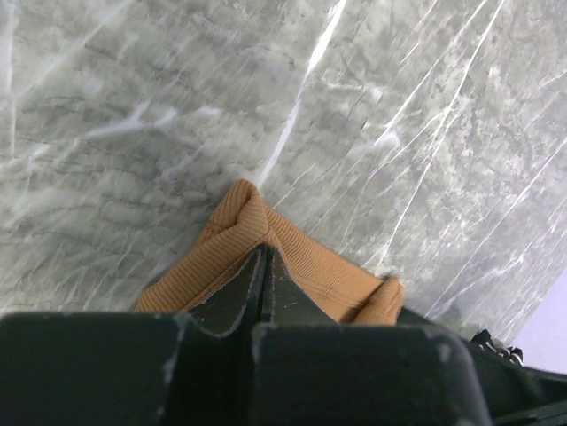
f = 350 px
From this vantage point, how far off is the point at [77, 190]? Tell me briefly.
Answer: In camera coordinates, the point at [77, 190] has a depth of 10.4 cm.
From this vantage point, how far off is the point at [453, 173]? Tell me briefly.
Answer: In camera coordinates, the point at [453, 173] has a depth of 22.5 cm.
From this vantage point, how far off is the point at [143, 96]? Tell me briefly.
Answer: In camera coordinates, the point at [143, 96] has a depth of 10.3 cm.
